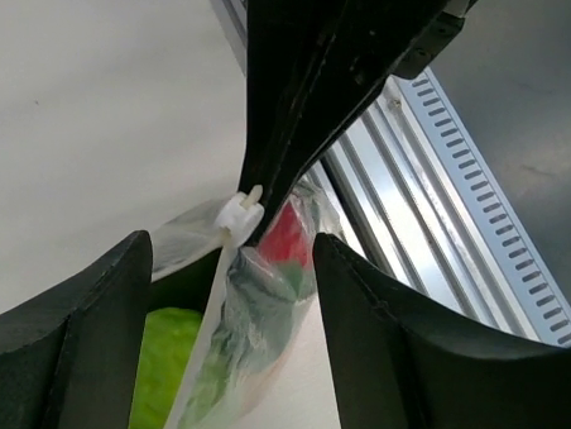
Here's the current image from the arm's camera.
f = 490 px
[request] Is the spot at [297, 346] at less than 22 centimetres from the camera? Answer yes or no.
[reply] No
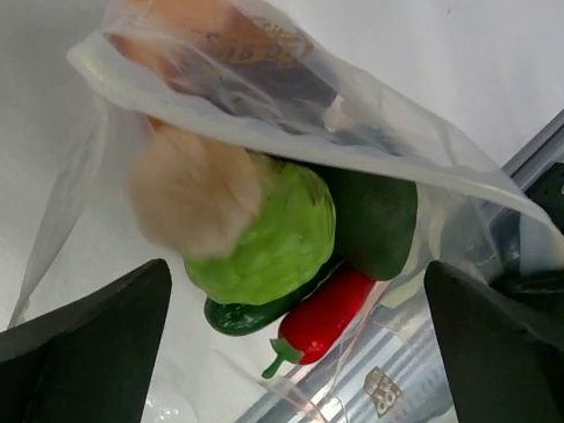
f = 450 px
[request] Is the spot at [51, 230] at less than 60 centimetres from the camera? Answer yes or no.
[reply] Yes
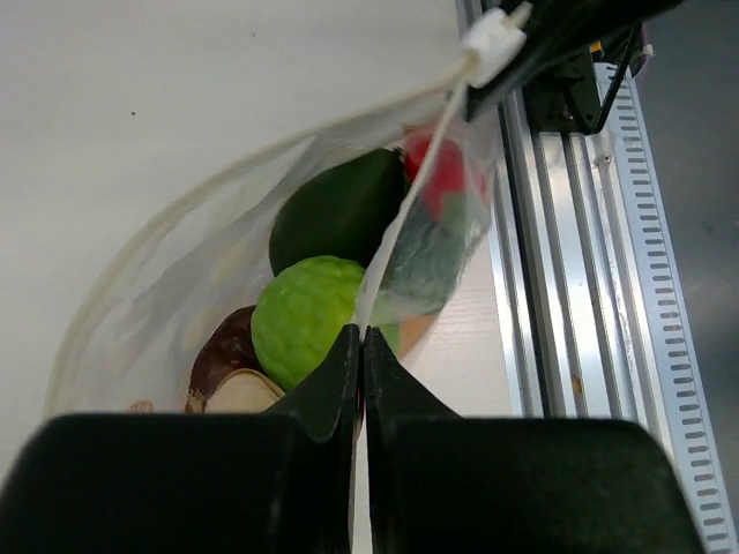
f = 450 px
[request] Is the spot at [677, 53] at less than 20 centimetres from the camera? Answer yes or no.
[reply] No
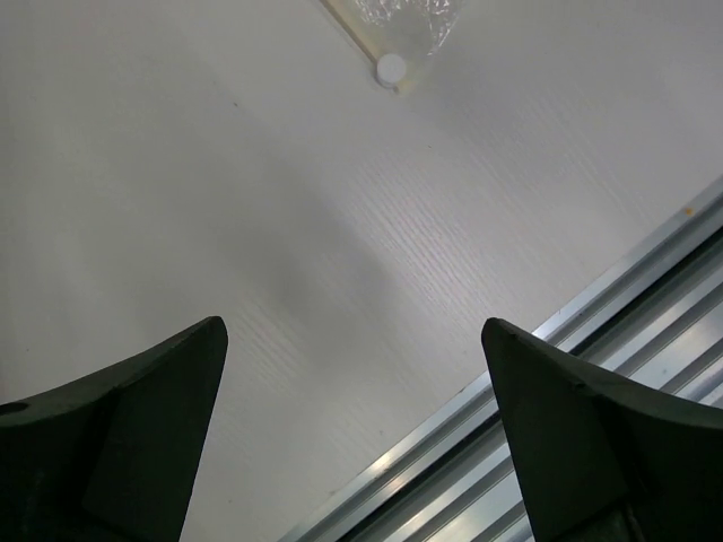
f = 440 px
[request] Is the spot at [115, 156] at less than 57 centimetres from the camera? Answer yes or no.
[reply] Yes
